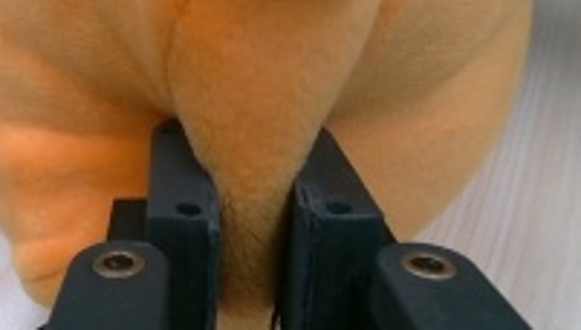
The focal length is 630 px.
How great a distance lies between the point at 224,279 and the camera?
0.302ft

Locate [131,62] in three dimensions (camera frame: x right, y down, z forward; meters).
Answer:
(-0.022, -0.014, 0.085)

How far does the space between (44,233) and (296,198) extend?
50mm

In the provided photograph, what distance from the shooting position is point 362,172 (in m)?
0.121

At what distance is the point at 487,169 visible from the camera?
0.210m

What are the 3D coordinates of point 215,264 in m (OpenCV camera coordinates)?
(-0.010, 0.012, 0.079)

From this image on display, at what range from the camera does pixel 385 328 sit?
72 millimetres

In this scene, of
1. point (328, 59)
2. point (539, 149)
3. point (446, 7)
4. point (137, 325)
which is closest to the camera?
point (137, 325)

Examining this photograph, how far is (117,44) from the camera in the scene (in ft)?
0.274

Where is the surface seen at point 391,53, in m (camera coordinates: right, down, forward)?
(0.015, -0.017, 0.096)

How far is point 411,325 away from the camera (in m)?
0.066

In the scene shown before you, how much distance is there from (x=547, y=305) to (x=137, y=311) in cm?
14.1

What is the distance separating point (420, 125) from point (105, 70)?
0.184 ft

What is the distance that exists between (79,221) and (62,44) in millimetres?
34

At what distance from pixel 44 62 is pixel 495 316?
6.7 cm

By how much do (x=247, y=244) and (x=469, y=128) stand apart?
2.02 inches

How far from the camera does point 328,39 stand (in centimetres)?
8.0

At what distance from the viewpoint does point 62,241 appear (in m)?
0.107

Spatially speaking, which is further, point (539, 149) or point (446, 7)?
point (539, 149)

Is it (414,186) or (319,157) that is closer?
(319,157)

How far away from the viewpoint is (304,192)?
8.4cm

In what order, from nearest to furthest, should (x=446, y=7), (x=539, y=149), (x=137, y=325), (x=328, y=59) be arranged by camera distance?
(x=137, y=325) → (x=328, y=59) → (x=446, y=7) → (x=539, y=149)

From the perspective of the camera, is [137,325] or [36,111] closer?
[137,325]
